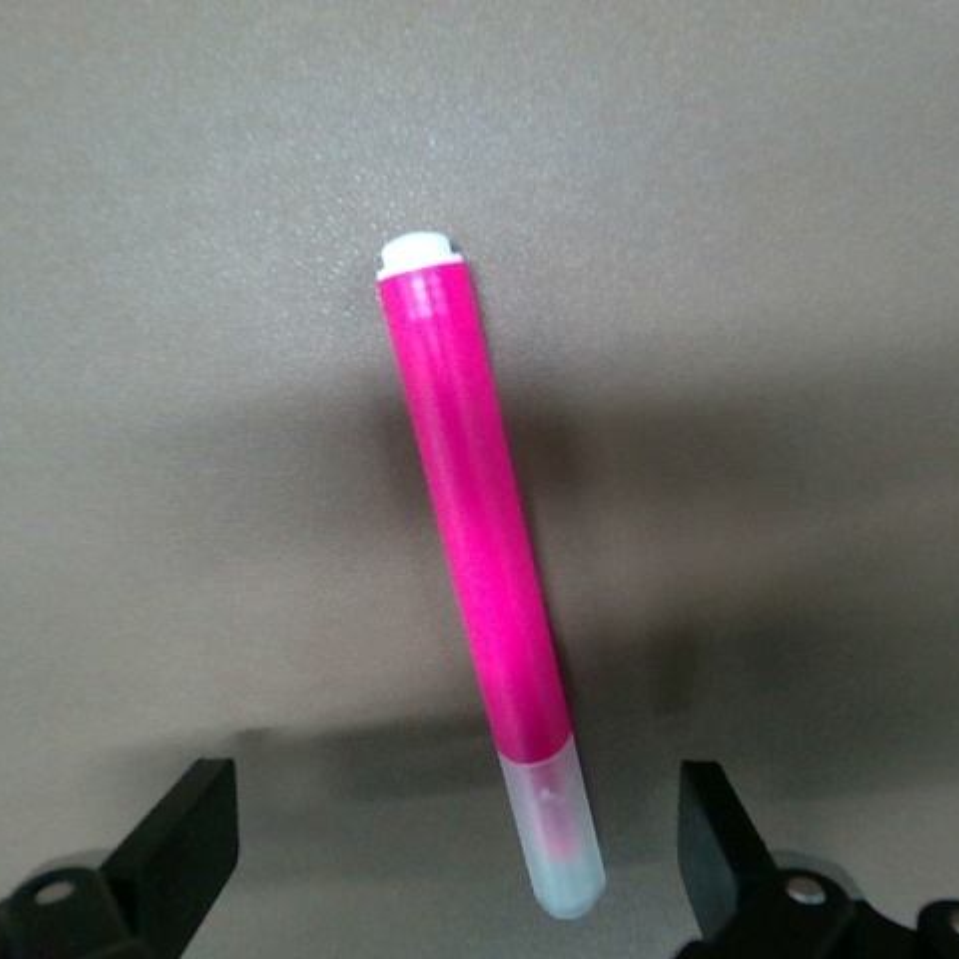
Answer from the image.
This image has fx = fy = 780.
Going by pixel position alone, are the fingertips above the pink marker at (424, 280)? No.
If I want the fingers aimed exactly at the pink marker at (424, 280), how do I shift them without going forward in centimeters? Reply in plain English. Shift 0.3 centimeters left and 9.9 centimeters up.
